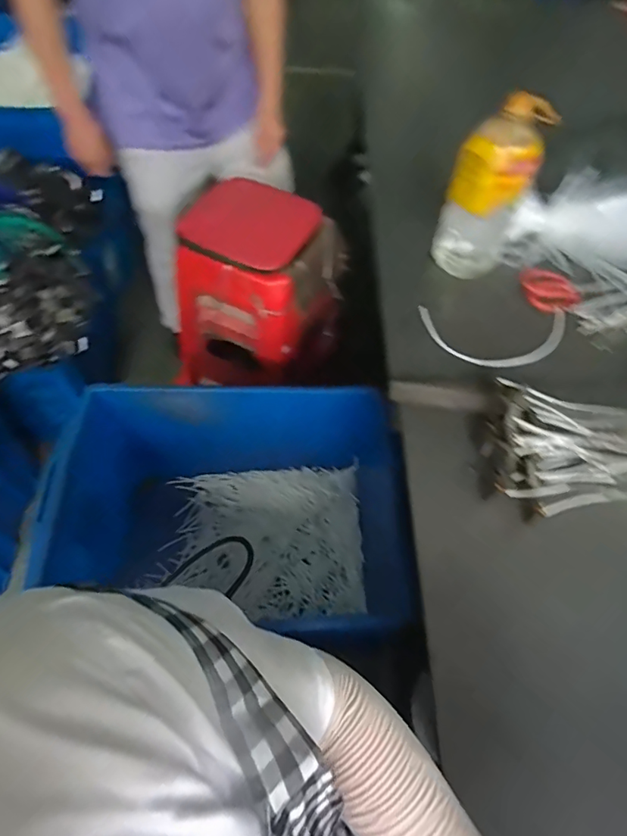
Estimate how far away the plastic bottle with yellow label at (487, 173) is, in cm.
84.2
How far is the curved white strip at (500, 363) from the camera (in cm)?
83.8
